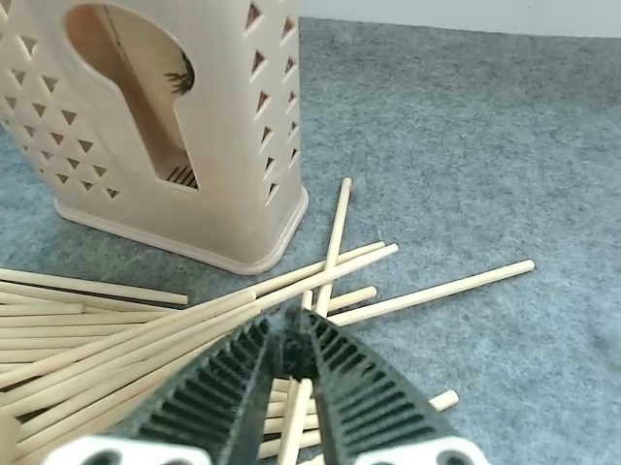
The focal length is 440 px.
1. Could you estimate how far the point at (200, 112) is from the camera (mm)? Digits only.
156
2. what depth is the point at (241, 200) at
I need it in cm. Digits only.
19.1
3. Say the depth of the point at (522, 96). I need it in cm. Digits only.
33.3
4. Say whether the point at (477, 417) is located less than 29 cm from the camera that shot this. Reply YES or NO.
YES
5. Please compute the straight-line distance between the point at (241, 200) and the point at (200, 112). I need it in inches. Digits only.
1.8
